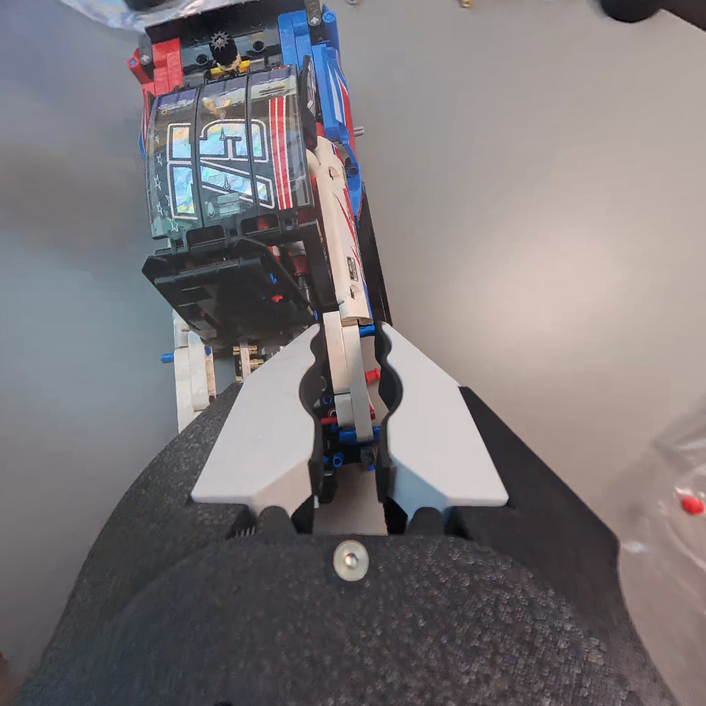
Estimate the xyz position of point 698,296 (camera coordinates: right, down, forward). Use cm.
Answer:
(19.9, -3.3, 17.1)

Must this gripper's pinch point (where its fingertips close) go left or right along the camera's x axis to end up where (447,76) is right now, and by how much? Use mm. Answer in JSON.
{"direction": "right", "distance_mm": 64}

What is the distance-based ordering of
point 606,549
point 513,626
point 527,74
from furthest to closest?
point 527,74, point 606,549, point 513,626

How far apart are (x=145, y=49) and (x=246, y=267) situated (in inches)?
6.63

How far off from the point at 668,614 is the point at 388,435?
205 millimetres

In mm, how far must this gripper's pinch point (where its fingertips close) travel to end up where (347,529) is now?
119

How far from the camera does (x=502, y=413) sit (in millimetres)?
172

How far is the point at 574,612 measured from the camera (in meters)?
0.044

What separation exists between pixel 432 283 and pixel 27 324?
0.911 feet

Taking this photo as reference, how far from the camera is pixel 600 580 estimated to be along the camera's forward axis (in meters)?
0.051

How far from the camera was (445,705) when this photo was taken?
0.037 meters

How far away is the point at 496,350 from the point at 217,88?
19.2cm

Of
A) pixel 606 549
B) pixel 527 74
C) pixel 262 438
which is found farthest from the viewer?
pixel 527 74

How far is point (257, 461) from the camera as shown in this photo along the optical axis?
2.77 inches

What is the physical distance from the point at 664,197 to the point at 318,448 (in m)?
0.252

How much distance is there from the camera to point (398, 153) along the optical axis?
0.198m

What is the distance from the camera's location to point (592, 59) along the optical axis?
193mm

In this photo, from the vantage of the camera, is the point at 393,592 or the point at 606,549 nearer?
the point at 393,592

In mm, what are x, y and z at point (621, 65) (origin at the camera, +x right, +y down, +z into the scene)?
(173, -186, 191)

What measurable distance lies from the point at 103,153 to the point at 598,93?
1.124ft

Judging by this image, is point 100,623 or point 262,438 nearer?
point 100,623

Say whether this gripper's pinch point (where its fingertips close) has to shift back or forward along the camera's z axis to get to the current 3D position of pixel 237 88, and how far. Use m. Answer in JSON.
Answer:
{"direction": "back", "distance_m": 0.023}

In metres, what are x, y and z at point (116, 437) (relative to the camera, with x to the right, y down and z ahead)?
(-0.152, 0.055, 0.191)

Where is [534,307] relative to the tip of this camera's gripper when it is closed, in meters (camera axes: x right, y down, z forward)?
(0.109, -0.013, 0.026)

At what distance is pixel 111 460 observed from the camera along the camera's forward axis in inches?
7.45

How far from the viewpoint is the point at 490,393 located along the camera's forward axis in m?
0.175

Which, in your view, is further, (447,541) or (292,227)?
(292,227)
